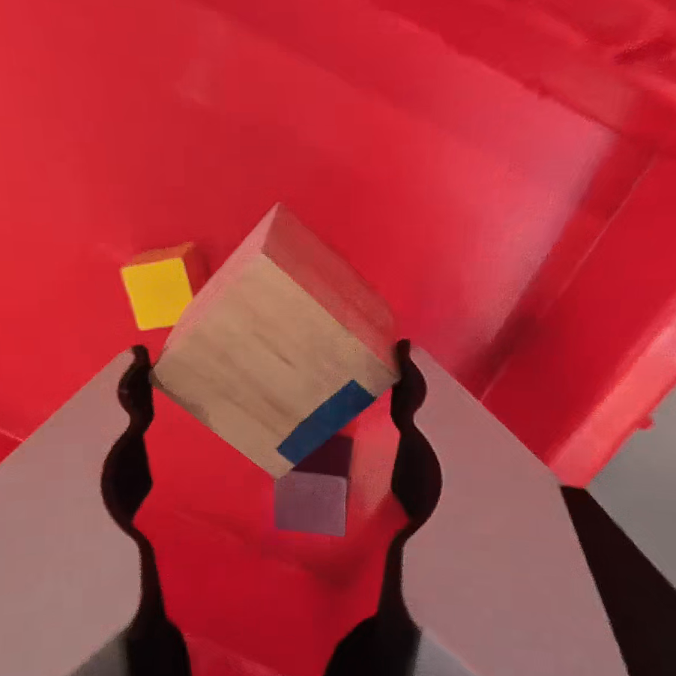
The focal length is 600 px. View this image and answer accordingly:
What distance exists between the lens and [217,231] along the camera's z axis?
0.637 ft

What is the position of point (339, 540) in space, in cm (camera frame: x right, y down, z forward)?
(0.0, 8.1, 23.2)

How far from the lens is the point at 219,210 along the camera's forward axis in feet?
0.629

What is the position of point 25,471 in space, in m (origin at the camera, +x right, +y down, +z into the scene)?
(-0.049, 0.021, 0.089)

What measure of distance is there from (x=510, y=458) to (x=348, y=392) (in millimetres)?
37

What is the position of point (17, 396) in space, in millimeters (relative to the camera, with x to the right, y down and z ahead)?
(-124, 23, 221)

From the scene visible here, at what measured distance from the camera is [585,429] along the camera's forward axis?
6.09 inches

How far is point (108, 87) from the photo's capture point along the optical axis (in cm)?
18.2

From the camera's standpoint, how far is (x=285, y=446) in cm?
13.2

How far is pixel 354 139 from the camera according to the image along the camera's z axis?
0.598 feet

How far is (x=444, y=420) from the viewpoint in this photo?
0.110 meters

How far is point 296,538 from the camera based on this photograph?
0.765 feet

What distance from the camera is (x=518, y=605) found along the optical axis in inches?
2.88
